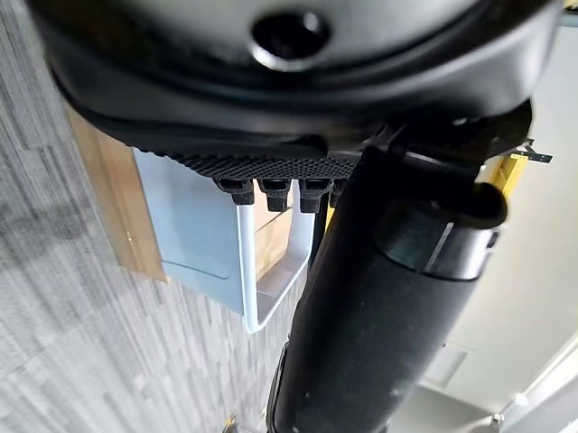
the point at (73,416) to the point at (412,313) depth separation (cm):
74
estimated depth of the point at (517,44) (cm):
4
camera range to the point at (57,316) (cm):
69
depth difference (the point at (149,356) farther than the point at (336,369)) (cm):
99
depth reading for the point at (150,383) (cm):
110
